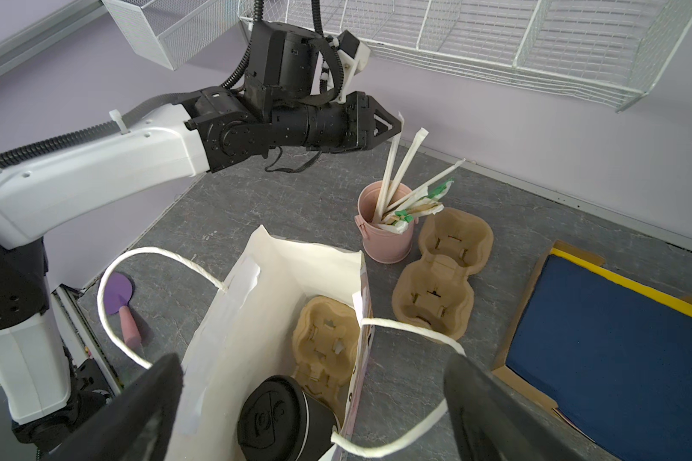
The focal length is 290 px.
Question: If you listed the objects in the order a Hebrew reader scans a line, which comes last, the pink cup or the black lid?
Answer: The black lid

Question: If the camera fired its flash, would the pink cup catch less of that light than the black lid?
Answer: Yes

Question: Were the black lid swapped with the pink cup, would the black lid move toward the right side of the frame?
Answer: Yes

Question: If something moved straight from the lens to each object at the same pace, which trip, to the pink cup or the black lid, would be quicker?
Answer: The black lid

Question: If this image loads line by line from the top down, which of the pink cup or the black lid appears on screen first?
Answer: The pink cup

